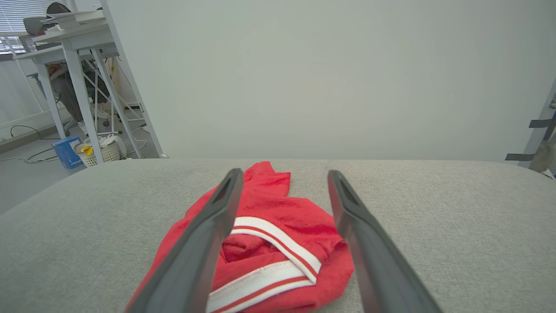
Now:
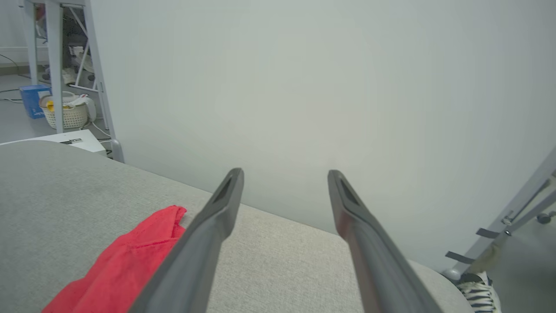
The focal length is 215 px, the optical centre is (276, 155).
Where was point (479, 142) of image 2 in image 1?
[508, 37]
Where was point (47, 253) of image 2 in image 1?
[180, 215]
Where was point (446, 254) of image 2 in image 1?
[507, 157]
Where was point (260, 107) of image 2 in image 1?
[298, 73]
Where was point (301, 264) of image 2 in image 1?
[393, 176]
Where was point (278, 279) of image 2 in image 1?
[381, 187]
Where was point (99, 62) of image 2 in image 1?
[135, 85]
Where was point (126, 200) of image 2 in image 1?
[217, 172]
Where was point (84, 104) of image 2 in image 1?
[114, 142]
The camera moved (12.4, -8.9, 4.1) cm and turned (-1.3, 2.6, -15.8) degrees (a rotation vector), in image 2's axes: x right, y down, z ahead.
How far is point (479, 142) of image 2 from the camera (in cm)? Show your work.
Match in image 1: (508, 37)
Lens distortion: too large to triangulate
Estimated depth ≈ 37.9 cm
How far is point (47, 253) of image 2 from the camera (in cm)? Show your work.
Match in image 1: (180, 215)
Lens distortion: too large to triangulate
Estimated depth ≈ 25.9 cm
